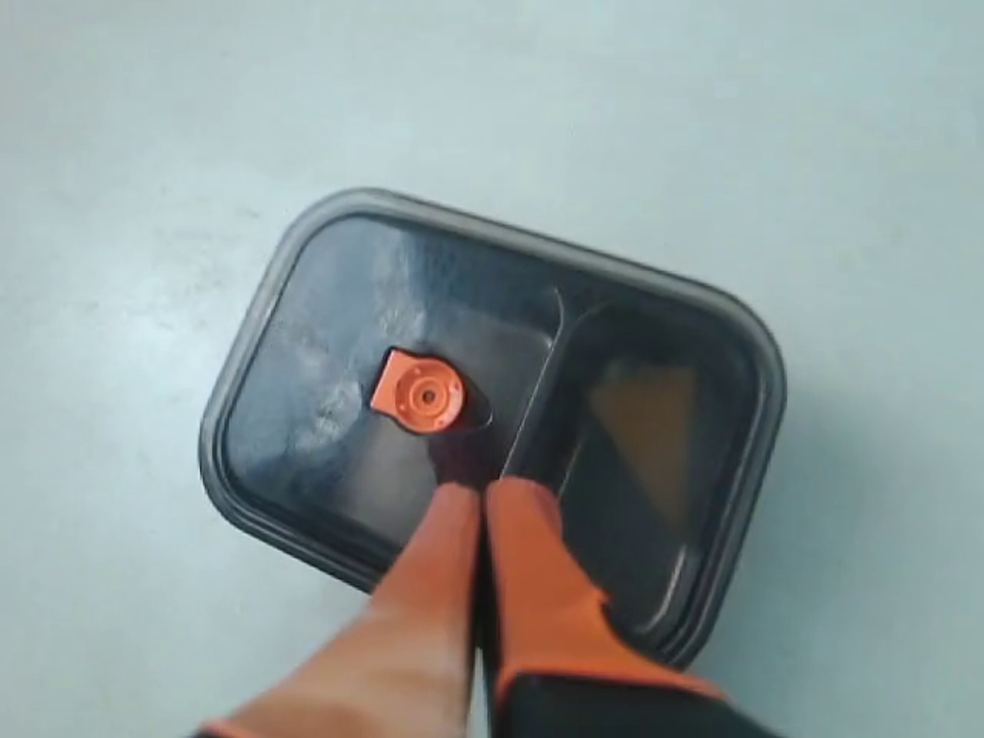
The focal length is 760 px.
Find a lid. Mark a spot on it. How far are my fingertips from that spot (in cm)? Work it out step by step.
Where the fingertips would meet: pixel (486, 537), depth ~ 12.0 cm
Lid: pixel (325, 371), depth ~ 38.1 cm
Forward = object depth - fingertip depth = 38.1 - 12.0 = 26.1 cm
Right of the fingertips ~ -8.2 cm
Down from the fingertips ~ -1.4 cm
Straight-line distance = sqrt(forward**2 + right**2 + down**2) = sqrt(26.1**2 + (-8.2)**2 + (-1.4)**2) = 27.4 cm
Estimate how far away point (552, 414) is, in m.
0.328
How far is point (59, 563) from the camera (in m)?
0.407
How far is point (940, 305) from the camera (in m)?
0.344
